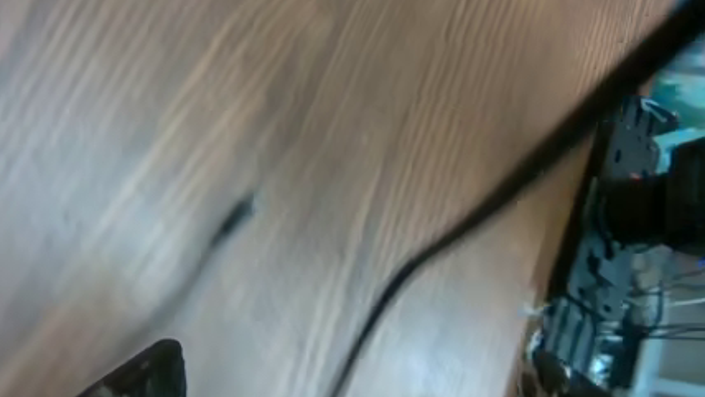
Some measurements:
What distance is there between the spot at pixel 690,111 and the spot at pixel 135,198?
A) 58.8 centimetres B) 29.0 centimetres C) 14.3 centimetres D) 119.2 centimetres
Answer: D
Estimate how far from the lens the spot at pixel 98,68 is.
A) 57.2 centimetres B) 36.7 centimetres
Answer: B
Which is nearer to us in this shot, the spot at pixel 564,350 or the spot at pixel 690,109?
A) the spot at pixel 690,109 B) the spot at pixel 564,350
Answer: B
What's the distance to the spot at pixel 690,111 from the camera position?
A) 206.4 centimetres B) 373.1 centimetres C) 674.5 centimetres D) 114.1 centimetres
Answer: D
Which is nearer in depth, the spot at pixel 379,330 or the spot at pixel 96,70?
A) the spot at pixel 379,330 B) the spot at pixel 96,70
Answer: B
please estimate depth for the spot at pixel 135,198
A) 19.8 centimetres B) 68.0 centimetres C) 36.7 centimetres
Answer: C
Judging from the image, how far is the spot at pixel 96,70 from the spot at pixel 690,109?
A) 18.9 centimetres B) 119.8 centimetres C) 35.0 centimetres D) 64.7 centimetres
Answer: B
